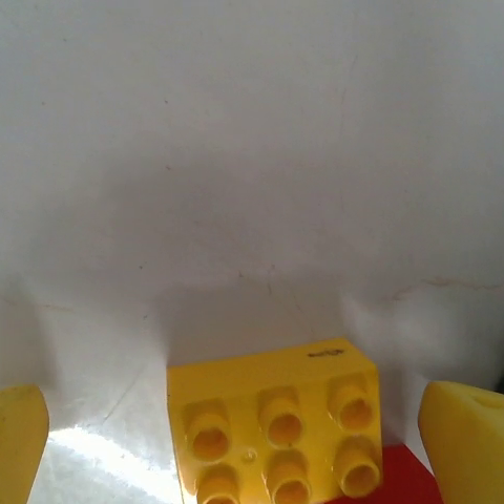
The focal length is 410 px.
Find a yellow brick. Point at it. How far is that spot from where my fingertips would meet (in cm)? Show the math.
Where the fingertips would meet: pixel (232, 405), depth: about 9.4 cm
Yellow brick: pixel (279, 427), depth: about 9.1 cm
Forward = object depth - fingertip depth = 9.1 - 9.4 = -0.3 cm
Right of the fingertips: about 1.0 cm
Down from the fingertips: about 0.4 cm
Straight-line distance = sqrt(forward^2 + right^2 + down^2) = sqrt((-0.3)^2 + 1.0^2 + 0.4^2) = 1.1 cm
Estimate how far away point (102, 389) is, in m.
0.10
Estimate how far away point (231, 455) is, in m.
0.09
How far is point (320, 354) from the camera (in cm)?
10.3
